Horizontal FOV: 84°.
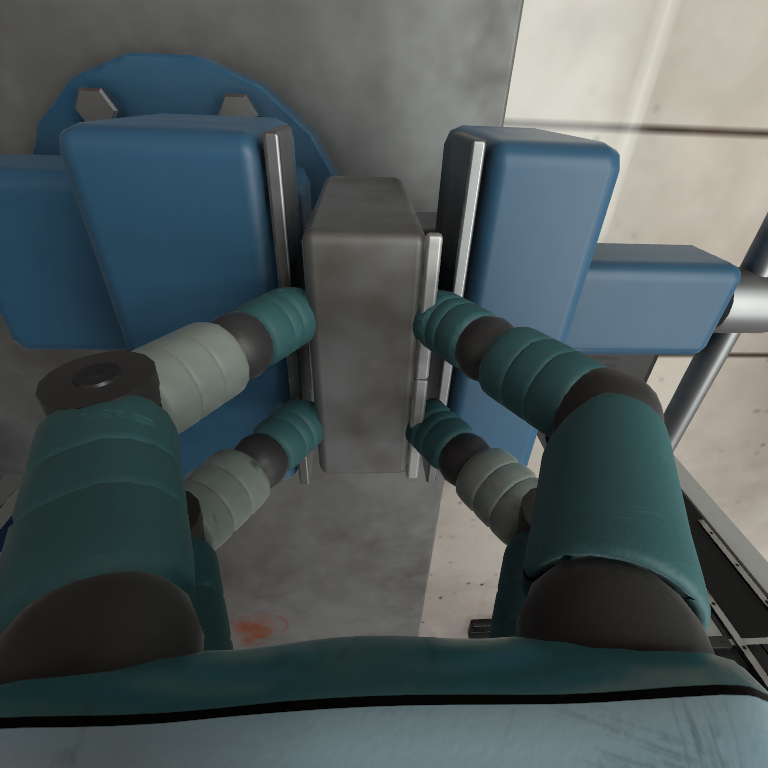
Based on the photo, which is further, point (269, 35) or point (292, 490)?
point (292, 490)

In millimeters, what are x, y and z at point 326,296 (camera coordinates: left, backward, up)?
(14, -106, 22)

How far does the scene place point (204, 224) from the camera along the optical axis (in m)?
0.111

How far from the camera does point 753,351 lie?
1410 millimetres

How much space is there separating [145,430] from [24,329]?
0.185 metres

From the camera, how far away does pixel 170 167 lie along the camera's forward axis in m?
0.103

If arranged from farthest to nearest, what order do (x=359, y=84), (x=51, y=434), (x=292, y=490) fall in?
1. (x=292, y=490)
2. (x=359, y=84)
3. (x=51, y=434)

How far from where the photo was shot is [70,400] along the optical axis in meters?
0.066

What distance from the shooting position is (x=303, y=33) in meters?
0.198

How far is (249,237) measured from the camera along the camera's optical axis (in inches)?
4.46

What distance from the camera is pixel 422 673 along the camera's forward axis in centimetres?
3.4

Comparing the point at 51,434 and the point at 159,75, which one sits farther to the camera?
the point at 159,75

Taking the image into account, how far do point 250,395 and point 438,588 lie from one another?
7.353ft

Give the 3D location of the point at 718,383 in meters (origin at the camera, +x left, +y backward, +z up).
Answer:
(-1.160, -1.478, 0.002)

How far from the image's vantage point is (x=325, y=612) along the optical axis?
0.486 m

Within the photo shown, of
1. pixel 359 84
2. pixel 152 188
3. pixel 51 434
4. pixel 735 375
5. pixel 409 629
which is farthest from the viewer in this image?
pixel 735 375

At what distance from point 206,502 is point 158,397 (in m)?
0.034

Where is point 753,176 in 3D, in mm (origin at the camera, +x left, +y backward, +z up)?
(-953, -1100, 535)

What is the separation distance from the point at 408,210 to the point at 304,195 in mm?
84

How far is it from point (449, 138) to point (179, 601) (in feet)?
0.517

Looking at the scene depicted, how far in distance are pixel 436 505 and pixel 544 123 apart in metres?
1.009

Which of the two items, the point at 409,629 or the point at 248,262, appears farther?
the point at 409,629

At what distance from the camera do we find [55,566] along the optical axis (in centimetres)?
4.3
